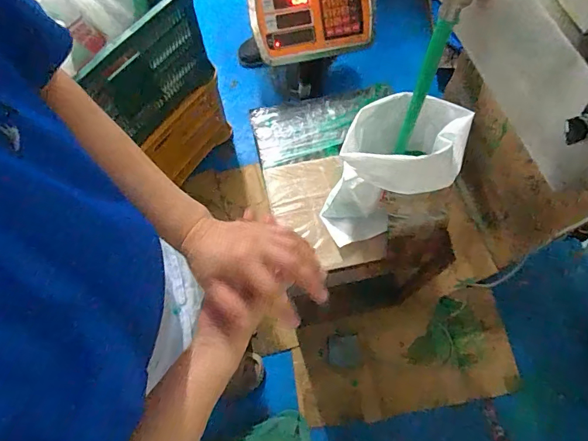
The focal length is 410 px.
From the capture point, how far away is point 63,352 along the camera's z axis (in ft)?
0.813

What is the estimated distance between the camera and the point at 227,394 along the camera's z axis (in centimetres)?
108.5

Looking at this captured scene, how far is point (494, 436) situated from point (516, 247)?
0.537m

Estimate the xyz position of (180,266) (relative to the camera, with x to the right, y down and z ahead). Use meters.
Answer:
(-0.151, 0.061, 0.548)

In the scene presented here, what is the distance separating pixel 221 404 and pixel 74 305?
90.9cm

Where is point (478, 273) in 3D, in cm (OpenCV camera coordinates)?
(48.5, 13.8, 106.5)

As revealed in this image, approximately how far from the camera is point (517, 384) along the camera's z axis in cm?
104.8

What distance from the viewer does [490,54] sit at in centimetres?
57.7

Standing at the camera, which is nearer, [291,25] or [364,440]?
[291,25]

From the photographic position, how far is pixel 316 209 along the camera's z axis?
2.521 ft

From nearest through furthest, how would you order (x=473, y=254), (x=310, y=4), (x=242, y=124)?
(x=310, y=4) < (x=473, y=254) < (x=242, y=124)

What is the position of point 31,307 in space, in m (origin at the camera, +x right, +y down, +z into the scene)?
(-0.143, 0.047, 0.227)

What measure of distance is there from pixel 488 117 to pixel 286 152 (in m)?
0.447

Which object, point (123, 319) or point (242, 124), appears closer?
point (123, 319)

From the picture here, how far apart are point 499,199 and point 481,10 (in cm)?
49.4

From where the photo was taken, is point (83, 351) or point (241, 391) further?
point (241, 391)

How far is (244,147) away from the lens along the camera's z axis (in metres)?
1.409

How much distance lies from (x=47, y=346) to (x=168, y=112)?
93.0 cm

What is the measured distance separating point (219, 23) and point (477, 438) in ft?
5.242

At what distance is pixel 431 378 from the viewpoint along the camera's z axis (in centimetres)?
110.6

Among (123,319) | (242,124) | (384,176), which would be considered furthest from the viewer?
(242,124)

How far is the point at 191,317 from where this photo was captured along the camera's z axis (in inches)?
20.98

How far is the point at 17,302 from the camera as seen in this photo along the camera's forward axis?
218 millimetres
